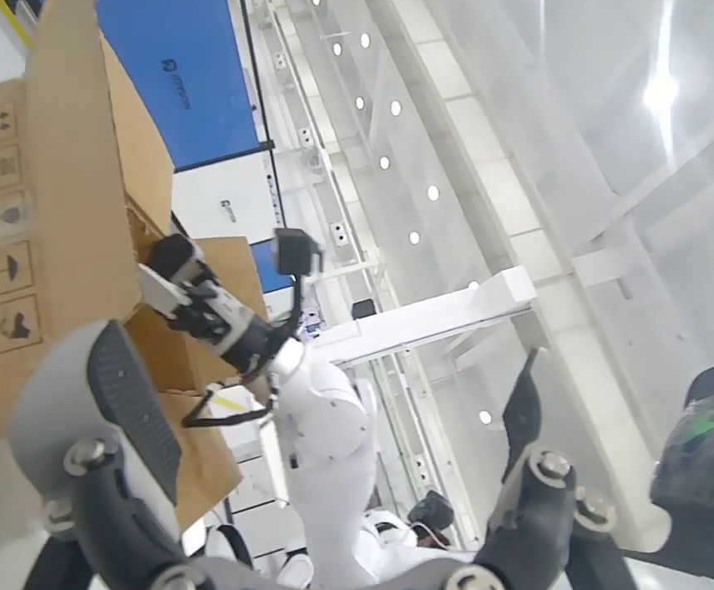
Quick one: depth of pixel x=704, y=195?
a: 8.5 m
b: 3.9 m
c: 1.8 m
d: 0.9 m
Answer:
b
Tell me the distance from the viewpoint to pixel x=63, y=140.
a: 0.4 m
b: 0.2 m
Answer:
b
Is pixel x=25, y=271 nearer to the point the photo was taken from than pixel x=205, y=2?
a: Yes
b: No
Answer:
a
